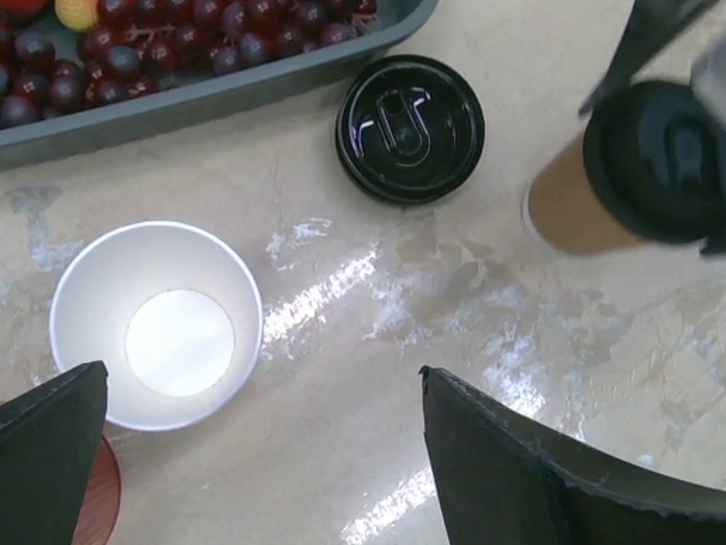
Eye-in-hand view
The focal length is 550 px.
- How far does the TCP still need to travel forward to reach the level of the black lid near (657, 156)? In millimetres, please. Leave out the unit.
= 138
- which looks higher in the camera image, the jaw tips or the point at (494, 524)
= The jaw tips.
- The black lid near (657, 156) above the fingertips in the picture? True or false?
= True.
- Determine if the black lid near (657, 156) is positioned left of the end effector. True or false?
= False.
